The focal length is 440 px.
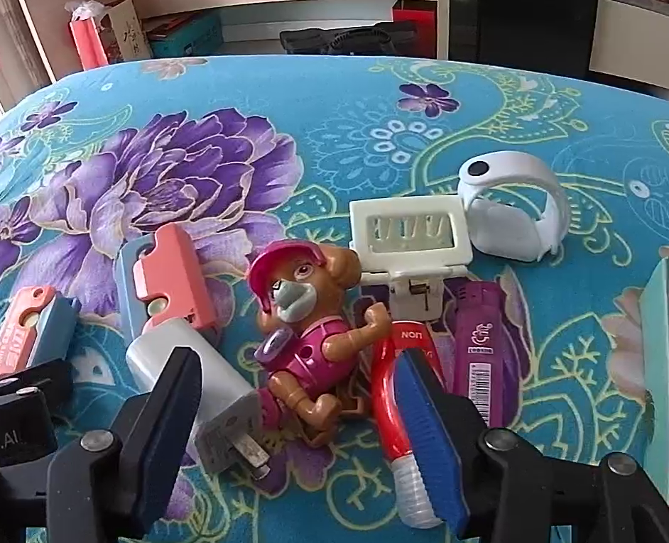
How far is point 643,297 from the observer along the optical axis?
0.167 meters

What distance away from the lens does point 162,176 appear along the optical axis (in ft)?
0.861

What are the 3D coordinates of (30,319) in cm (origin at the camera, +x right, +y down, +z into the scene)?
(-14.6, 2.6, 17.3)

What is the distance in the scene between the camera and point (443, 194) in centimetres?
23.0

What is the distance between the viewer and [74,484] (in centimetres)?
5.9

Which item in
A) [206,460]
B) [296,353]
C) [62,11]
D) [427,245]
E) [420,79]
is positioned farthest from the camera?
[62,11]

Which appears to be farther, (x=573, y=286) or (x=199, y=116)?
(x=199, y=116)

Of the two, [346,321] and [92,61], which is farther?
[92,61]

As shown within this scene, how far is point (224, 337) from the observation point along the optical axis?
7.23 inches

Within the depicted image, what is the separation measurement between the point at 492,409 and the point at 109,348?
0.165 metres

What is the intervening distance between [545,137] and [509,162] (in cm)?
10.8

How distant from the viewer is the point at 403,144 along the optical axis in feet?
0.837

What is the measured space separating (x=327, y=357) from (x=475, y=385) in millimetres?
56

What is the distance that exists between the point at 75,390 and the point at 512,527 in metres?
0.180

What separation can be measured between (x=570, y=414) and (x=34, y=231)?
1.026 feet

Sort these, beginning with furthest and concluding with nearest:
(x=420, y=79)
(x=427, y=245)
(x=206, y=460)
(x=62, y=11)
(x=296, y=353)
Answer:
(x=62, y=11), (x=420, y=79), (x=427, y=245), (x=296, y=353), (x=206, y=460)

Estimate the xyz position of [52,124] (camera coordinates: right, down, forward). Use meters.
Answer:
(-0.271, -0.140, 0.338)

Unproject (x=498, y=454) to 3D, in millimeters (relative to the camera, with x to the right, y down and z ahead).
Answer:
(32, 35, 75)

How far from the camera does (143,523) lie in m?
0.062

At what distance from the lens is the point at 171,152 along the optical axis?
27.8 cm

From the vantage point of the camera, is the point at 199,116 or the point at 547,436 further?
the point at 199,116

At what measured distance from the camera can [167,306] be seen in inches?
6.74

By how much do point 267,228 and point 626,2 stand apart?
124.7 cm
